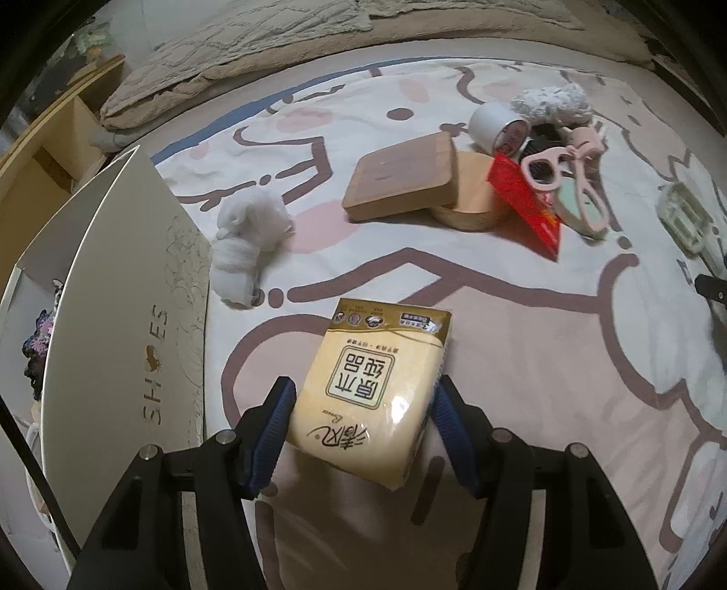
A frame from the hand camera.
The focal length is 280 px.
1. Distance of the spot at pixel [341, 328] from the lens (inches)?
The spot at pixel [341, 328] sits about 4.6 inches away.
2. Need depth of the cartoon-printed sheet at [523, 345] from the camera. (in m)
I'd estimate 0.120 meters.
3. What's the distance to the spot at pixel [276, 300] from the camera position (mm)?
About 164 millimeters from the camera.
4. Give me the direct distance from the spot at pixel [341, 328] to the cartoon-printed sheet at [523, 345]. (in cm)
Close to 8.8 centimeters.
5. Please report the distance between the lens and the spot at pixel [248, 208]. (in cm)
It's roughly 14.1 centimeters from the lens.
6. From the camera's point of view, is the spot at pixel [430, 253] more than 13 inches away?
no
